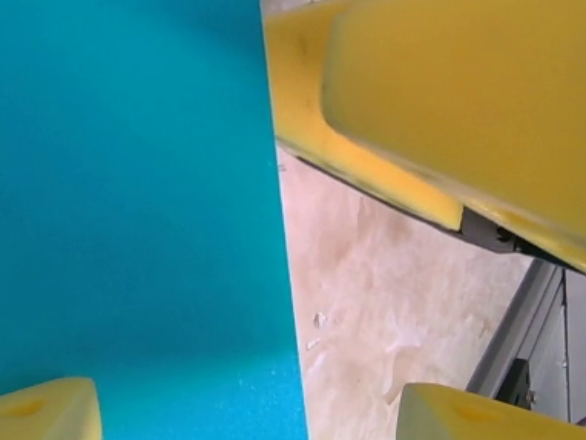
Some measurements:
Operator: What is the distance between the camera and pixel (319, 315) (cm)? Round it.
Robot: about 25 centimeters
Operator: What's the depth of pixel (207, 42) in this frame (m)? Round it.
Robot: about 0.09 meters
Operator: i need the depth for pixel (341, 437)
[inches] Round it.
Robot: about 11 inches
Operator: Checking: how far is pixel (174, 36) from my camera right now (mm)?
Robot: about 91 millimeters
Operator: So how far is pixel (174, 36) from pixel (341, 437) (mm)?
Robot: about 228 millimeters
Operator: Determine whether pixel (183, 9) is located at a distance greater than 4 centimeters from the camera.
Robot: yes
